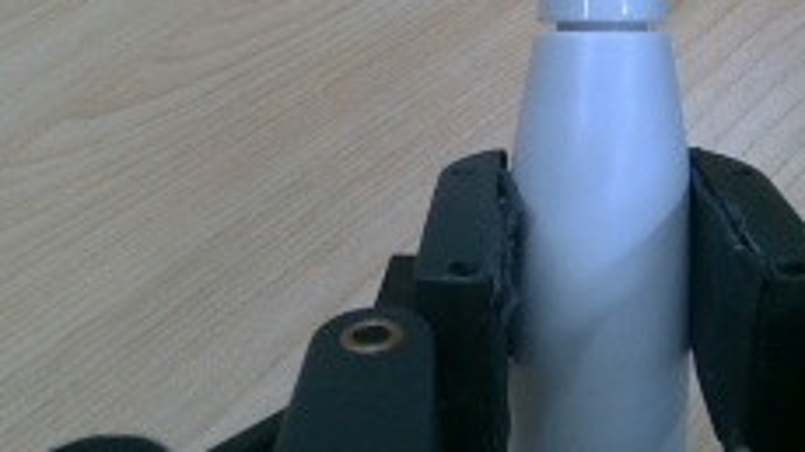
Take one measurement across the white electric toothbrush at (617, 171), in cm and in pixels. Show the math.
Real span ~ 2.1 cm
Edge pixels: (515, 170), (687, 173)
Span in the image = sqrt((687 - 515)**2 + (173 - 170)**2) = 172 px
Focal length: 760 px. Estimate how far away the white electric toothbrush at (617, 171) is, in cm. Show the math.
Distance from the camera = focal length * real span / span in the image = 760 * 2.1 / 172 = 9.3 cm
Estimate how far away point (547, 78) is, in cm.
9.2
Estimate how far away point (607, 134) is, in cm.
8.9
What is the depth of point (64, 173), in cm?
22.1
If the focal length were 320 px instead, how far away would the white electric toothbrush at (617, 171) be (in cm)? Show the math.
Distance from the camera = focal length * real span / span in the image = 320 * 2.1 / 172 = 3.9 cm
